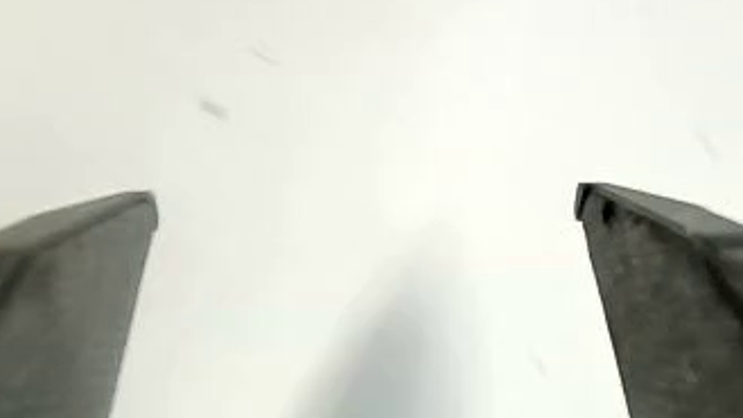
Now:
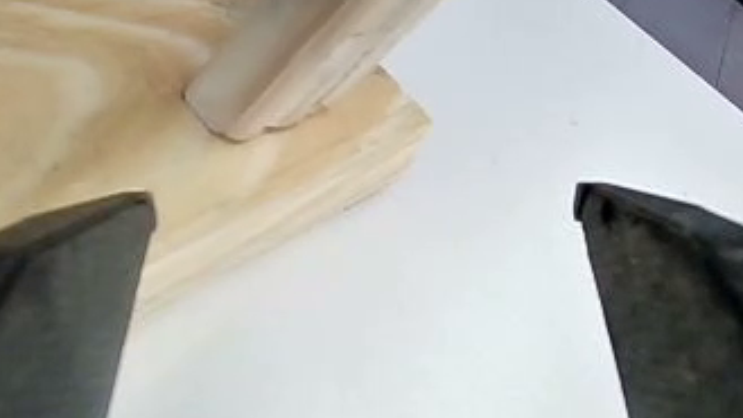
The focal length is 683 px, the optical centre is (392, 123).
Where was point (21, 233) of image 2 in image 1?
on the gripper
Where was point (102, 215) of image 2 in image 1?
on the gripper
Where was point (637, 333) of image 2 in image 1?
on the gripper
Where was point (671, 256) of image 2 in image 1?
on the gripper
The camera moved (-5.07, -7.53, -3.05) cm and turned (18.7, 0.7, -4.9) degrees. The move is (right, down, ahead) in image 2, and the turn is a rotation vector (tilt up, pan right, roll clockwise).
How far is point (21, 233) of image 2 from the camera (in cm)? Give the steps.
Same point in image 1: it moves with the camera, so can't triangulate
Depth: about 7.5 cm
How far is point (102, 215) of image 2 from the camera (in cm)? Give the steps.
Same point in image 1: it moves with the camera, so can't triangulate
Depth: about 8.6 cm
